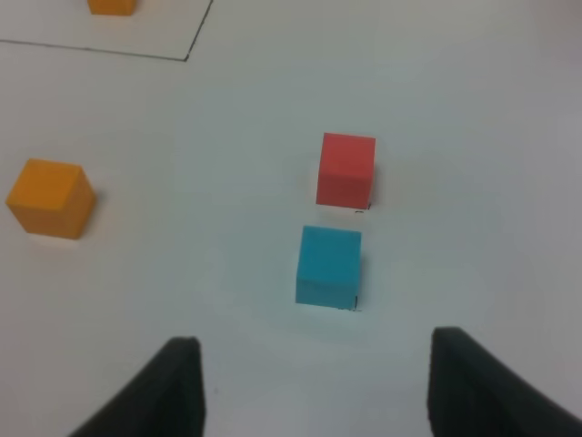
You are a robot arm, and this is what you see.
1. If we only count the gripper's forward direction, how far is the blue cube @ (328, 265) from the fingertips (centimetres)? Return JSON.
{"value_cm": 22.8}
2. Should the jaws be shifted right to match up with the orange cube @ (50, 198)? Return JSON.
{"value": false}
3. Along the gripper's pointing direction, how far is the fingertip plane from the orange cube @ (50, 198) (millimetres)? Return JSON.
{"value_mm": 273}
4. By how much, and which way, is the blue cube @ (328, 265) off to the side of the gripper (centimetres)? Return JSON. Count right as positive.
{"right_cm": 2.8}
